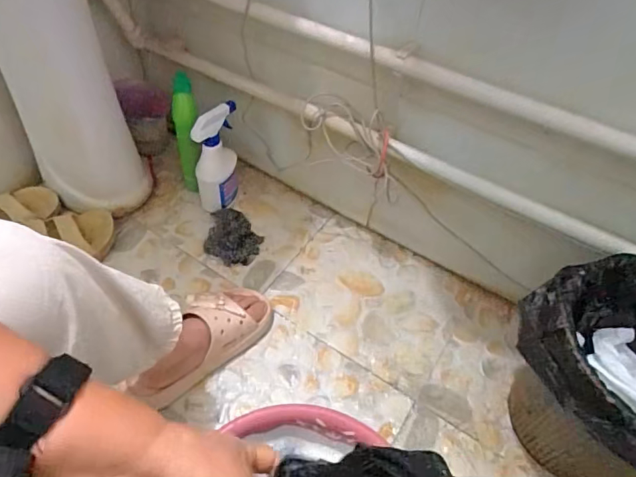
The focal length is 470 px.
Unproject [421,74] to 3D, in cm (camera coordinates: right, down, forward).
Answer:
(13.5, -21.8, 62.4)

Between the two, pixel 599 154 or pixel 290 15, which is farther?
pixel 290 15

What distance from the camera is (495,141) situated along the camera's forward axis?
705 millimetres

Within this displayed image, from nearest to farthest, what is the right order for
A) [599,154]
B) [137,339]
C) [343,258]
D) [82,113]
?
[137,339], [599,154], [82,113], [343,258]

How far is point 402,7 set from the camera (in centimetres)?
64.0

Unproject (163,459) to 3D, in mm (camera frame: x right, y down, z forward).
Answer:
(-96, 137, 283)

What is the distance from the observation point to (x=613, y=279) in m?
0.607

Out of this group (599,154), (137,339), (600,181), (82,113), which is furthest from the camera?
(82,113)

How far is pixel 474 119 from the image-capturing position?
26.57 inches

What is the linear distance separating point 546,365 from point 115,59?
3.003 ft

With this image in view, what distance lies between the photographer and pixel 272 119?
2.760 feet

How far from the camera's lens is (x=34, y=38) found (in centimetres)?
65.2

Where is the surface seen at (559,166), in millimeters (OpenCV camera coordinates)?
(342, -102, 678)

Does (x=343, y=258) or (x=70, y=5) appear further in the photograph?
(x=343, y=258)

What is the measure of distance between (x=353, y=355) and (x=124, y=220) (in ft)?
1.626

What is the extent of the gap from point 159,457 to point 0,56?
67.8 cm

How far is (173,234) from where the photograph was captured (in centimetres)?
86.7

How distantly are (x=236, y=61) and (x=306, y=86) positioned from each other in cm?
13.9

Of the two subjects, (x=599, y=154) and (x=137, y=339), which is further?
(x=599, y=154)

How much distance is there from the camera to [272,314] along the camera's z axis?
2.535 feet

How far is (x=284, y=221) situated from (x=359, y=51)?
36.6 cm

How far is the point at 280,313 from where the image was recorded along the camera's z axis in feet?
2.590

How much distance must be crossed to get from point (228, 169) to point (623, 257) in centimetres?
61.2
